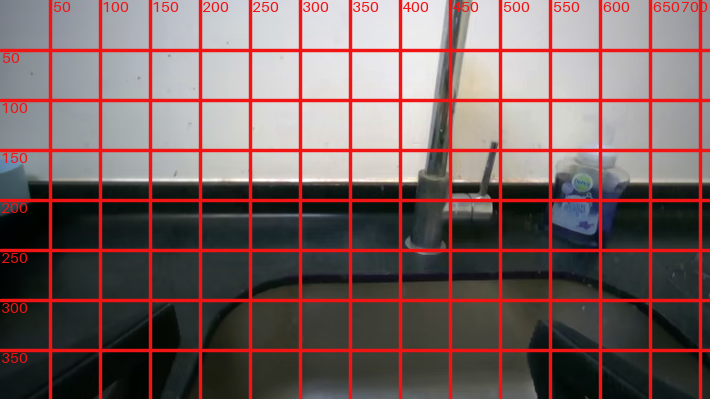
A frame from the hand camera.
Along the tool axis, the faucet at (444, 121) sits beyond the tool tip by 25.8 centimeters.
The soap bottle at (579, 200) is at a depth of 39.2 centimeters.
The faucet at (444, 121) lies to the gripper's right.
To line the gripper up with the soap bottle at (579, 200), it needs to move 22.7 centimeters to the right.
